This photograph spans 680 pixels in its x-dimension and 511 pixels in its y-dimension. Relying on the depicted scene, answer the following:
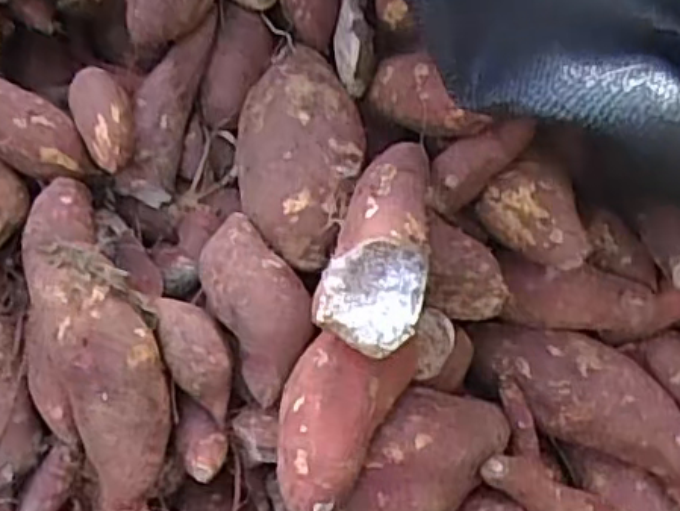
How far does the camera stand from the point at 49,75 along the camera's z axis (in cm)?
65.1

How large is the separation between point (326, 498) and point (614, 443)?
0.728 feet

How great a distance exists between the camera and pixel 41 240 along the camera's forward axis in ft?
1.627

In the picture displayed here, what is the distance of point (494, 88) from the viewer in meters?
0.472

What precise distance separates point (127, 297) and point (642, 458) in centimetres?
35.5

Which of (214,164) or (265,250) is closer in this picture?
(265,250)

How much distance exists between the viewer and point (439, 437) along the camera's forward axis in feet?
1.725

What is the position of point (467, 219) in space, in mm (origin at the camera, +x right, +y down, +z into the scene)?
(90, -26, 604)

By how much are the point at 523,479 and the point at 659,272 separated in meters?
0.179

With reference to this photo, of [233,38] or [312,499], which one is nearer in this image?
[312,499]

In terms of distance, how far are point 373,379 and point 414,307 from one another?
0.165ft

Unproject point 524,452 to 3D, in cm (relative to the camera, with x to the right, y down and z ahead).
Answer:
(12.8, 13.6, 58.5)

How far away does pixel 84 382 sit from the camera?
1.570 feet

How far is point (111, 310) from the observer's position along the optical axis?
0.482 meters

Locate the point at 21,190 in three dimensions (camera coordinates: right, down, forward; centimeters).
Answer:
(-19.7, -4.0, 52.5)

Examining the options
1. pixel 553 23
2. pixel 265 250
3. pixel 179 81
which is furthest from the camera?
pixel 179 81

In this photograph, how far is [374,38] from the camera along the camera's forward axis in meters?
0.591

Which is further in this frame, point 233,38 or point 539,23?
point 233,38

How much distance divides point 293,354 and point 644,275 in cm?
26.8

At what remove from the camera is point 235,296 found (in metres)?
0.499

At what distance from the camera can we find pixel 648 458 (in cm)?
57.1

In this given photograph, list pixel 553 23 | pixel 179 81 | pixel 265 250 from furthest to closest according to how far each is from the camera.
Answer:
pixel 179 81 → pixel 265 250 → pixel 553 23

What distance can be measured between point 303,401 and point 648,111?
0.237 meters
